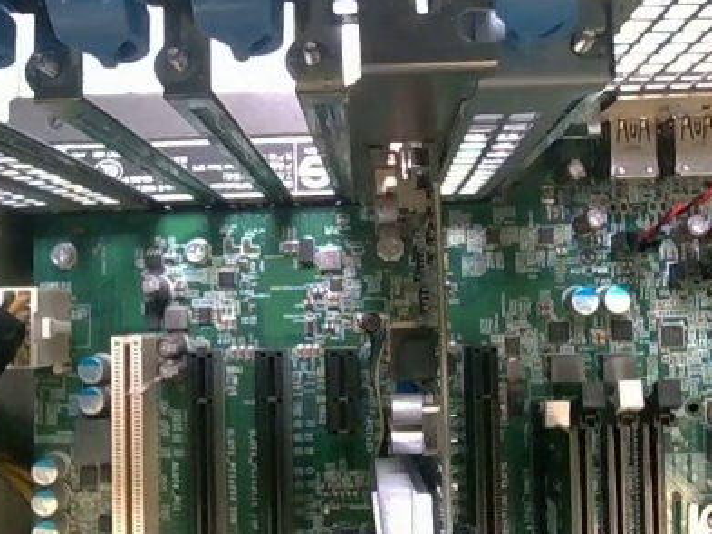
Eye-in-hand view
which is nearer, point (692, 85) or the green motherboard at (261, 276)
point (692, 85)
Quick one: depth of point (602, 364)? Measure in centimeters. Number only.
21.0
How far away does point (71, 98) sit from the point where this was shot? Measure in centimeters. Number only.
11.2
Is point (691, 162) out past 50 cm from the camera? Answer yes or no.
no
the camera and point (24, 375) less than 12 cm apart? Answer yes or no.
no
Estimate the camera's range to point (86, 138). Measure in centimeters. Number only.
14.0
